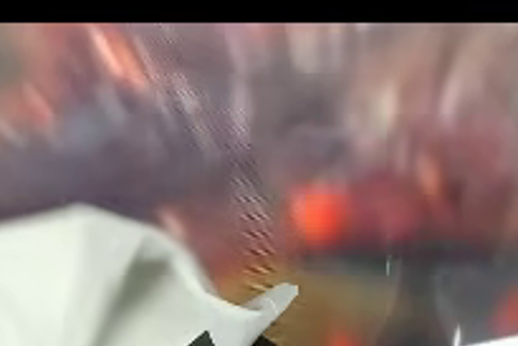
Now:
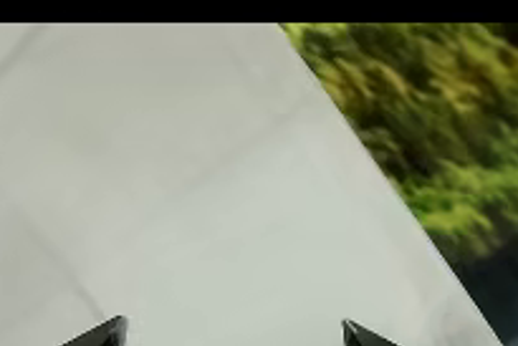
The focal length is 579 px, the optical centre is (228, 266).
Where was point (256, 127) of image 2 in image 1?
out of view
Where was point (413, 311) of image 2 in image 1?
out of view
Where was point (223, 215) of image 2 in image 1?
out of view
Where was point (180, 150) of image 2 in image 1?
out of view
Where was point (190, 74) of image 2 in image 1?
out of view
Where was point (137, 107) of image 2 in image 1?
out of view
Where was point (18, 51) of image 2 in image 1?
out of view
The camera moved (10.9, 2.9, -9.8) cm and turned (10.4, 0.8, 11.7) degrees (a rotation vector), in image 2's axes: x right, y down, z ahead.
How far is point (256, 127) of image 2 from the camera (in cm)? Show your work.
In image 1: out of view, so can't triangulate
Estimated depth ≈ 25.7 cm
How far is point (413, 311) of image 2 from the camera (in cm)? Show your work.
In image 1: out of view, so can't triangulate
Estimated depth ≈ 26.2 cm
